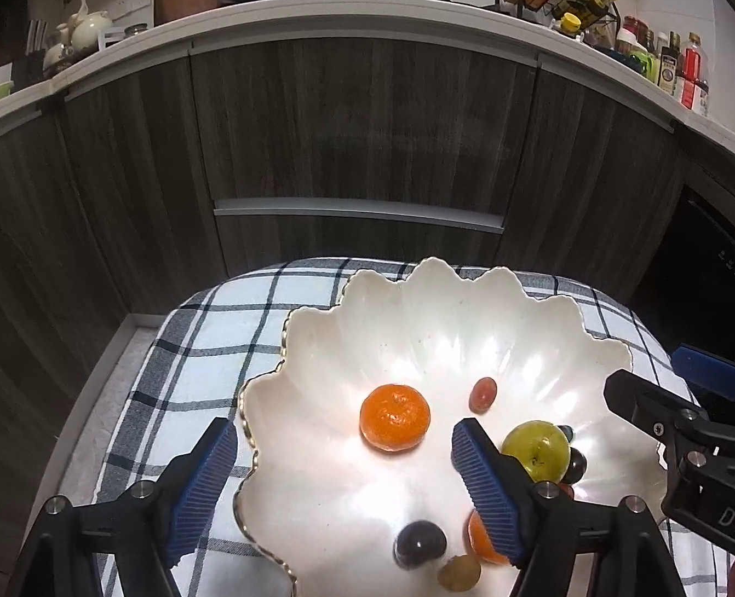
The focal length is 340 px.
Pixel x=127, y=144 and the shell bowl at x=457, y=311 differ in depth, and the closer of them is the shell bowl at x=457, y=311.
Pixel x=511, y=549 and pixel x=154, y=247 differ in depth, and the closer of them is pixel x=511, y=549.
Pixel x=528, y=357 and pixel x=610, y=222 differ in depth, and the closer of them is pixel x=528, y=357.
Pixel x=267, y=542 and pixel x=110, y=306 differ in depth, and the closer of them is pixel x=267, y=542.
From pixel x=110, y=306 to the shell bowl at x=457, y=311 it is 927mm.
The straight-line distance between pixel x=267, y=542 and pixel x=610, y=222 is 798mm.
